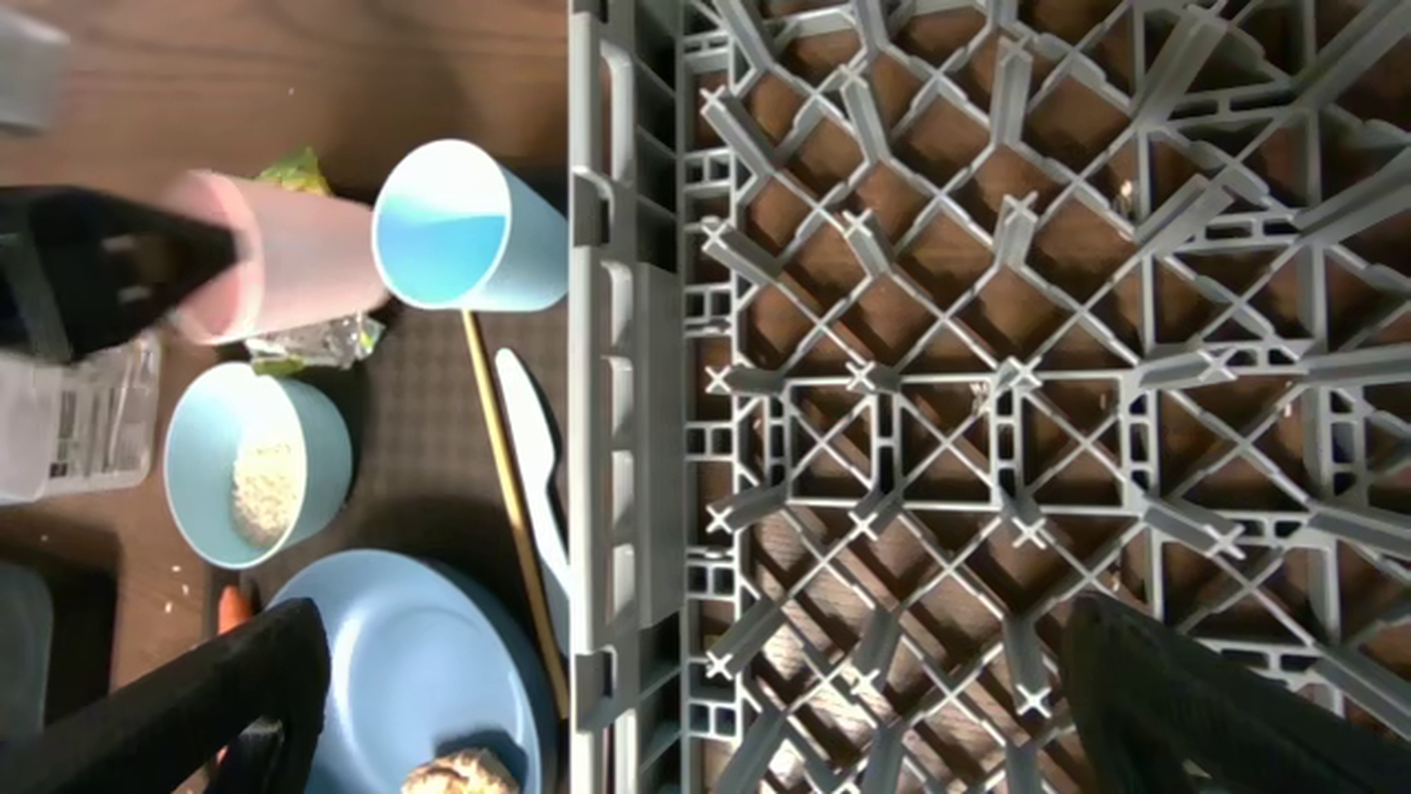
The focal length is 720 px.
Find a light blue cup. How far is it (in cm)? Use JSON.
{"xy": [468, 230], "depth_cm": 36.3}
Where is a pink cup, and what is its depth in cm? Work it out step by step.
Location: (300, 279)
Opposite edges: (270, 186), (281, 329)
Size in pixels = sqrt((281 - 270)^2 + (329 - 186)^2) = 143 px
Actual size ≈ 7.0 cm
Distance = focal length * actual size / size in pixels = 720 * 7.0 / 143 = 35.2 cm
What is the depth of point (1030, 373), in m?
0.295
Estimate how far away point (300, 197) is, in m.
0.362
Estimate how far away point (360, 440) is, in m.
0.441
